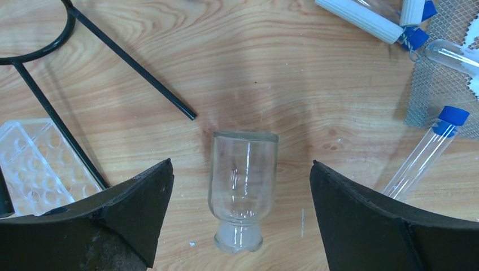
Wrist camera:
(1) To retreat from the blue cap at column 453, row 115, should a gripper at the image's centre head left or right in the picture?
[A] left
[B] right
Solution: [A]
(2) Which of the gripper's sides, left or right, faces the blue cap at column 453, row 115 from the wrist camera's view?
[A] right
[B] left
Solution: [A]
